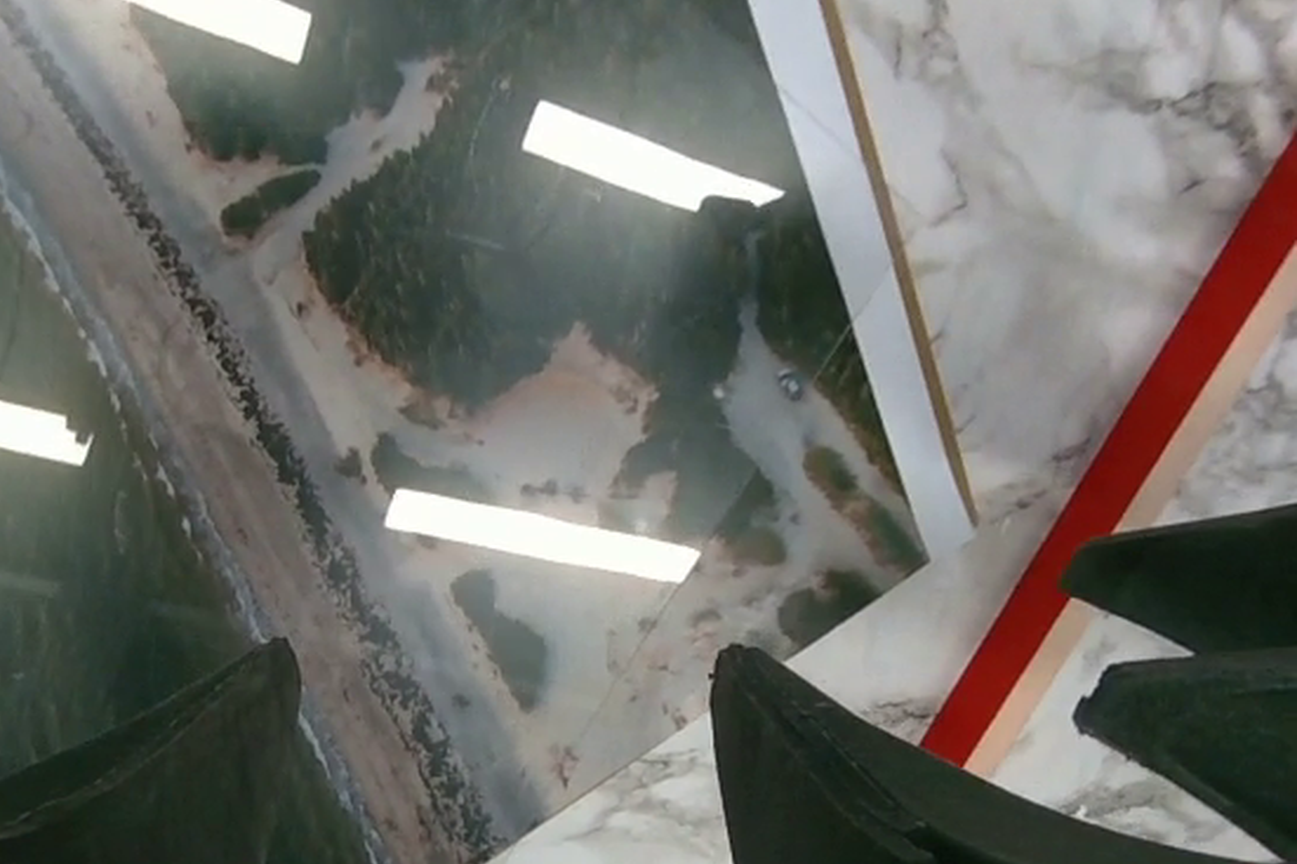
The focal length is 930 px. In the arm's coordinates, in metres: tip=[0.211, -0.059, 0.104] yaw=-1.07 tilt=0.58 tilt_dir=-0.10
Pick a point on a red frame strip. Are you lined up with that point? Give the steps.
Red frame strip: pixel (1011, 653)
Spot straight below the gripper: (400, 497)
Gap right in the picture ≈ 0.202 m
Gap up in the picture ≈ -0.079 m
Picture right, in the arm's axes = (cos(yaw), sin(yaw)) = (cos(-1.07), sin(-1.07)) = (0.480, -0.877)
Picture up, in the arm's axes = (-sin(yaw), cos(yaw)) = (0.877, 0.480)
Move = gap right × picture right + gap up × picture up = 0.202 × (0.480, -0.877) + (-0.079) × (0.877, 0.480) = (0.028, -0.215) m
New position = tip + move = (0.211, -0.059) + (0.028, -0.215) = (0.239, -0.274) m
Length of the move = √(0.028² + (-0.215)²) = 0.217 m
Lined up (within 0.02 m)? 0.217 ≥ 0.02, so no
